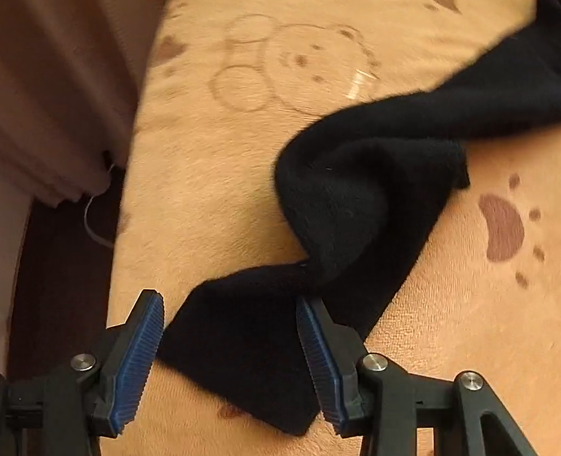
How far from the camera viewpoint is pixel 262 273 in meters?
0.136

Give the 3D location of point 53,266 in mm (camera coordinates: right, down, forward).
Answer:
(-622, 117, 778)

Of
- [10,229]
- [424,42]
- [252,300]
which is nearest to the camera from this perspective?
[252,300]

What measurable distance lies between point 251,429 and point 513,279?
0.160m

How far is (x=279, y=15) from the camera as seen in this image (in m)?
0.211

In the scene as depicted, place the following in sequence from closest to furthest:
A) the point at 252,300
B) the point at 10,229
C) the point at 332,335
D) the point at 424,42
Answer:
the point at 332,335 < the point at 252,300 < the point at 424,42 < the point at 10,229

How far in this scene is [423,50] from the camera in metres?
0.207

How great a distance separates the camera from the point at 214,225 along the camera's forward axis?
0.537 feet

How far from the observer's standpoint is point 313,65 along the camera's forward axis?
0.196m

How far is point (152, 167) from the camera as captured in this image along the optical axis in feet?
0.566

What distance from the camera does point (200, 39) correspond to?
0.663ft

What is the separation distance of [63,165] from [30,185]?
0.145 m

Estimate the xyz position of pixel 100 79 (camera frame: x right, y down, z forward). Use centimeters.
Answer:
(-30.5, -25.7, 48.1)

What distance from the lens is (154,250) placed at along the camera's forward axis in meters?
0.159

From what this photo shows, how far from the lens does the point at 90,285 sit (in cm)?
77.7

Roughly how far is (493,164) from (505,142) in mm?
24

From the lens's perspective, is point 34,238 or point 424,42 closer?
point 424,42

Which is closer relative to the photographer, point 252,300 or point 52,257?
point 252,300

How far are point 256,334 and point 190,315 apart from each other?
0.031 meters

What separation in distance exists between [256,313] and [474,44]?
0.860 ft

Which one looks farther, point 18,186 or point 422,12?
point 18,186

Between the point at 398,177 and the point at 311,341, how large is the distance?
78mm

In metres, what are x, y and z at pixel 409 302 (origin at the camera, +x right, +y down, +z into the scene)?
(0.064, 0.037, 0.155)
